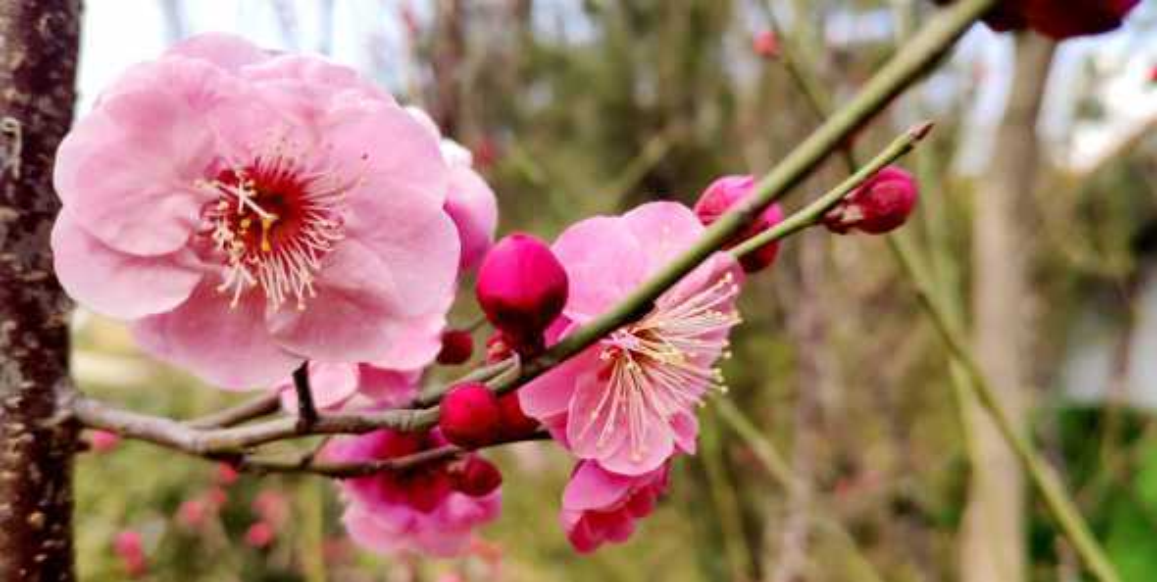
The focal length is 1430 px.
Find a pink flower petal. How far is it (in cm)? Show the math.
Location: (218, 339)
Opposite edges: (140, 320), (301, 363)
Apparent size = √((301 − 140)² + (363 − 320)²) = 167 px
Actual size ≈ 1.2 cm
Depth = focal length × actual size / apparent size = 1430 × 1.2 / 167 = 10.3 cm
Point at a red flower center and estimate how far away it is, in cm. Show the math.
Location: (273, 226)
Opposite edges: (269, 304), (289, 157)
Apparent size = √((289 − 269)² + (304 − 157)²) = 148 px
Actual size ≈ 1.1 cm
Depth = focal length × actual size / apparent size = 1430 × 1.1 / 148 = 10.6 cm
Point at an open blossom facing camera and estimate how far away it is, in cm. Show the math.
Location: (257, 216)
Opposite edges: (57, 161), (457, 267)
Apparent size = √((457 − 57)² + (267 − 161)²) = 414 px
Actual size ≈ 2.9 cm
Depth = focal length × actual size / apparent size = 1430 × 2.9 / 414 = 10.0 cm
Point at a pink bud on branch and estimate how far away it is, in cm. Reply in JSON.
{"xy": [522, 289], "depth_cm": 8.8}
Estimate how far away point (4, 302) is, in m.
0.108
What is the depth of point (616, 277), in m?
0.097
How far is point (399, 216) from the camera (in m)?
0.099
